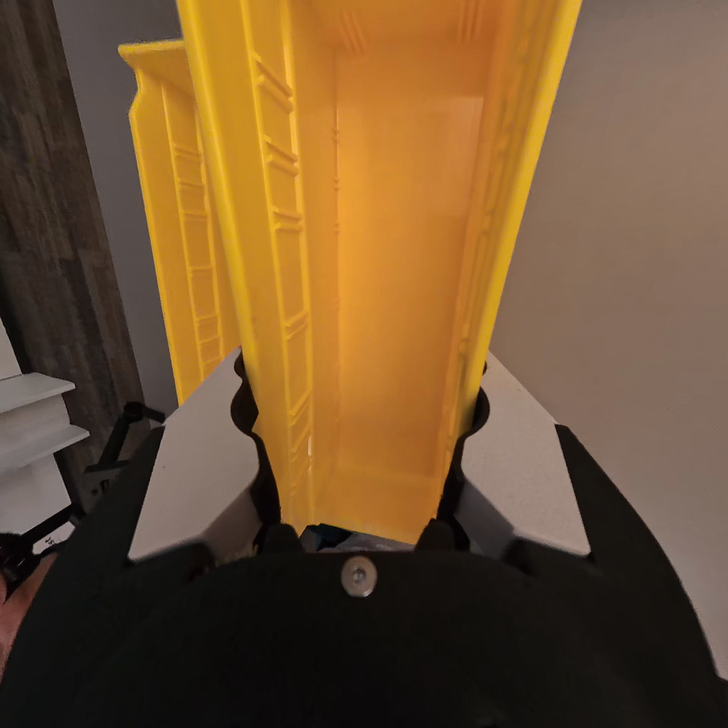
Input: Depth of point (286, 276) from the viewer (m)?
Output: 0.139 m
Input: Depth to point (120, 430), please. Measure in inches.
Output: 61.3 in
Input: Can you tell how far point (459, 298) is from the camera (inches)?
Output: 7.2 in
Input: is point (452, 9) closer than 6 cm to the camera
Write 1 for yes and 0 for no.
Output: 0
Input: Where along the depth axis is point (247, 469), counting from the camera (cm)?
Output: 7.3 cm
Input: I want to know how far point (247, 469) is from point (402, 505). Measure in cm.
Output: 17.3 cm
